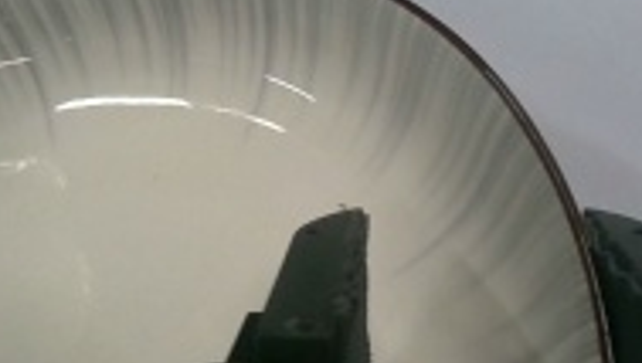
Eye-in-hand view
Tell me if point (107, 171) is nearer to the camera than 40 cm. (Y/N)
Y

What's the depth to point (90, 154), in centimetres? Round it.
Point (90, 154) has a depth from the camera of 18 cm.

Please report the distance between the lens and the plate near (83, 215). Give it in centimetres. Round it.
From the lens, the plate near (83, 215) is about 17 cm away.

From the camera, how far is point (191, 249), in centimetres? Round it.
Point (191, 249) has a depth from the camera of 16 cm.

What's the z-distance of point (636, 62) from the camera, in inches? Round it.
The estimated depth of point (636, 62) from the camera is 7 in.

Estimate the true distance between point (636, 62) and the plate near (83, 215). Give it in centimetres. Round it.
distance from point (636, 62) to the plate near (83, 215) is roughly 14 cm

